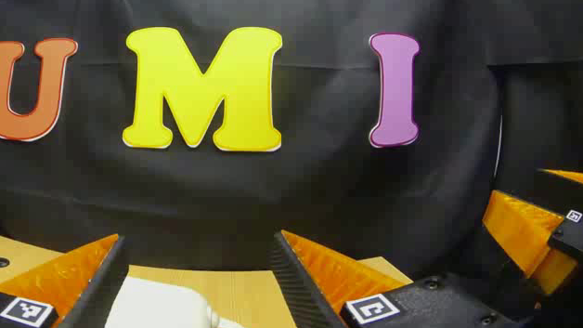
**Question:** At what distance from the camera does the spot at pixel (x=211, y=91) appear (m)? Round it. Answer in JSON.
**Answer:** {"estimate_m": 0.57}

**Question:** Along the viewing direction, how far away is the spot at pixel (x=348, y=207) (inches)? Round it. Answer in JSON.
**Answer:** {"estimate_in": 28}

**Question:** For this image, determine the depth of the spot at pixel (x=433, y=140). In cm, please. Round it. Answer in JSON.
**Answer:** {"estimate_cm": 74}

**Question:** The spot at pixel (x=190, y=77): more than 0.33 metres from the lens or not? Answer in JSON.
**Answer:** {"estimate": true}

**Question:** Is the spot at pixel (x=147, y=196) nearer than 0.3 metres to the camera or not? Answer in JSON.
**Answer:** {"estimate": false}

